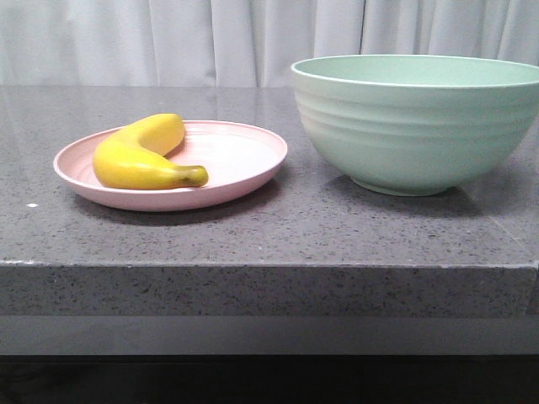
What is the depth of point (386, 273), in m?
0.25
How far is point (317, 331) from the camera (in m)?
0.29
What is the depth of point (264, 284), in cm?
25.6
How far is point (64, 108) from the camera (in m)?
0.86
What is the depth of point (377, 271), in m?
0.25
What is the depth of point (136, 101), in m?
0.87
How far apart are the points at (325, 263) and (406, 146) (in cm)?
9.7
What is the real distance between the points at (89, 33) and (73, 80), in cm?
10.0
